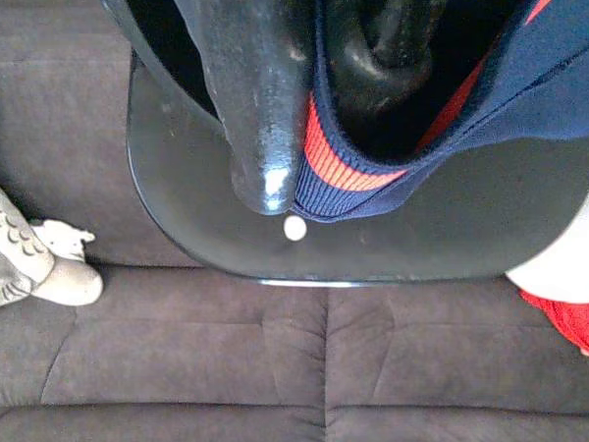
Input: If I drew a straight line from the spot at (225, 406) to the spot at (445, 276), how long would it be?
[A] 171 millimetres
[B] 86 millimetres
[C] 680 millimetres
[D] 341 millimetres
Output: C
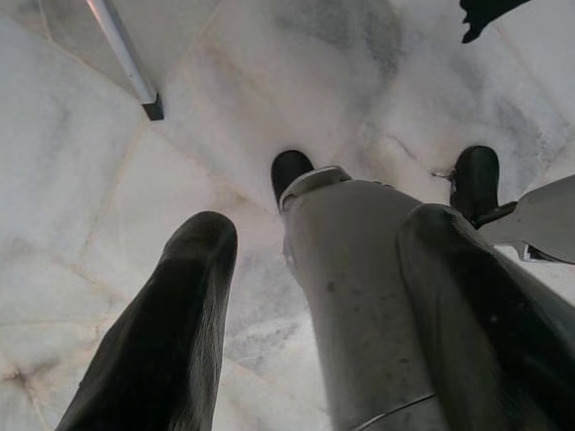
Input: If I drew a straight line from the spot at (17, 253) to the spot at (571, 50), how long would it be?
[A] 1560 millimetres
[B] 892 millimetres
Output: B
